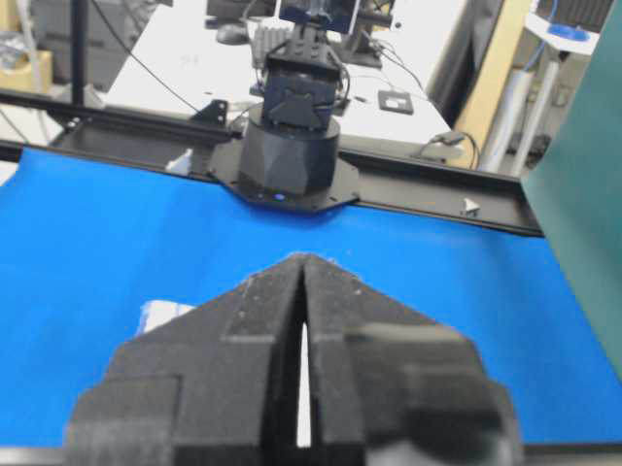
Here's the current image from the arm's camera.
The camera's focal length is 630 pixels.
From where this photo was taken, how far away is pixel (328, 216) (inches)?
31.4 inches.
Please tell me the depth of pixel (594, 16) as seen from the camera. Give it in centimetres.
237.8 centimetres.
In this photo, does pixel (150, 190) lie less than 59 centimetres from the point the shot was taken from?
No.
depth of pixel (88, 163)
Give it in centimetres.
81.0 centimetres.
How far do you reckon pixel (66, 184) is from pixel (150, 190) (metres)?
0.097 metres.
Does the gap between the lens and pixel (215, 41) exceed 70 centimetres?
Yes.
